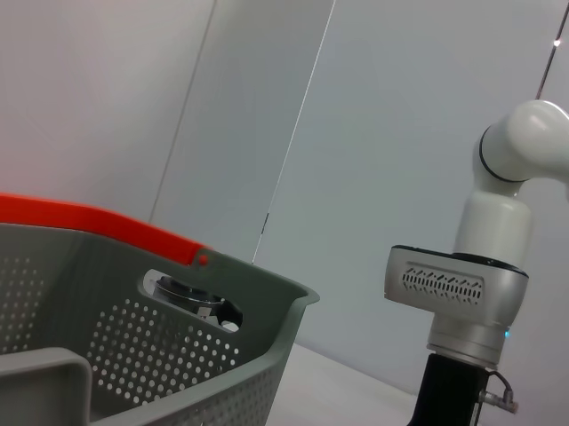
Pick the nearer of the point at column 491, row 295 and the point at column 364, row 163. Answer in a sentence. In the depth comparison of the point at column 491, row 295 and the point at column 364, row 163, the closer one is the point at column 491, row 295.
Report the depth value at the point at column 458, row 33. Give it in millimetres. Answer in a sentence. Judging by eye, the point at column 458, row 33 is 889 millimeters from the camera.
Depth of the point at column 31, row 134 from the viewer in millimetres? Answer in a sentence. The depth of the point at column 31, row 134 is 480 millimeters.
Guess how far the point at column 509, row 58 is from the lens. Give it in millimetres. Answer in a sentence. The photo places the point at column 509, row 58 at a depth of 861 millimeters.
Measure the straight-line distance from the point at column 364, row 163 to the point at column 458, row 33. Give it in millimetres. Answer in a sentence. The straight-line distance between the point at column 364, row 163 and the point at column 458, row 33 is 257 millimeters.
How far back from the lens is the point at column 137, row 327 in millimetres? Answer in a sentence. Relative to the camera, the point at column 137, row 327 sits at a depth of 509 millimeters.
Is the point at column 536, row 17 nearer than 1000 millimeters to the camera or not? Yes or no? yes
